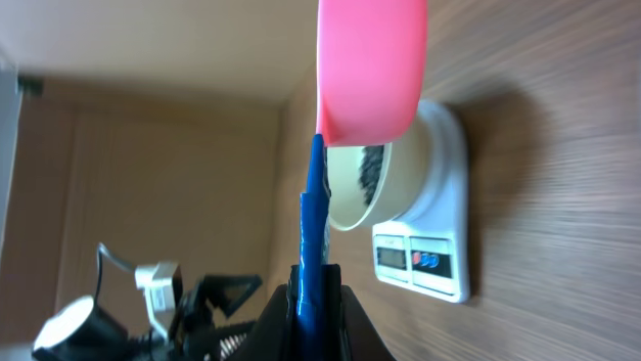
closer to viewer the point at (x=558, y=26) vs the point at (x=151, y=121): point at (x=558, y=26)
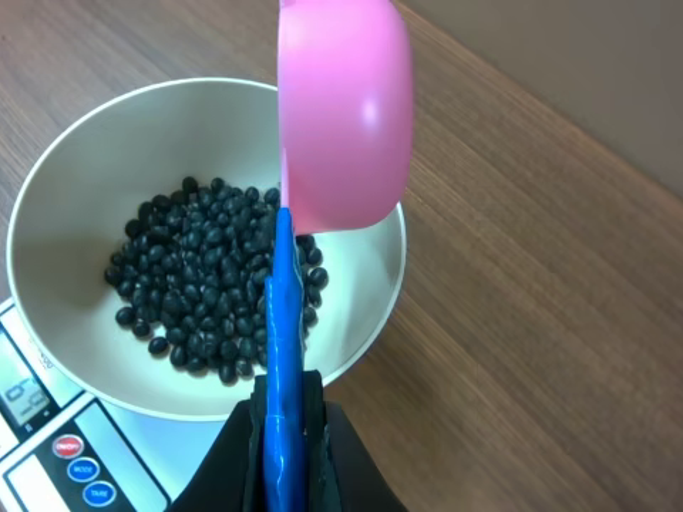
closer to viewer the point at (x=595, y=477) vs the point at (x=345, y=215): point at (x=345, y=215)
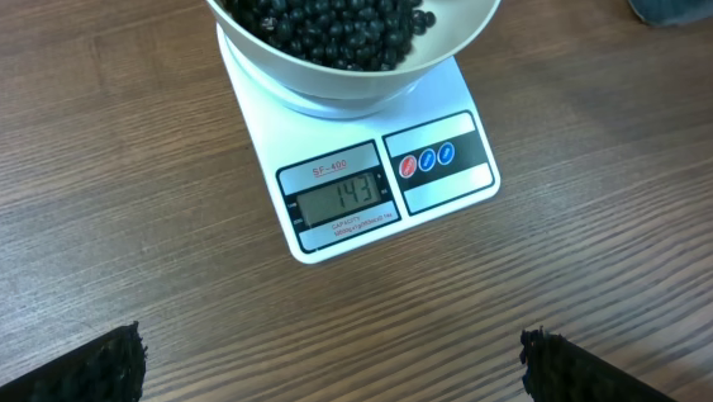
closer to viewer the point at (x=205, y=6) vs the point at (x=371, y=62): point at (x=371, y=62)
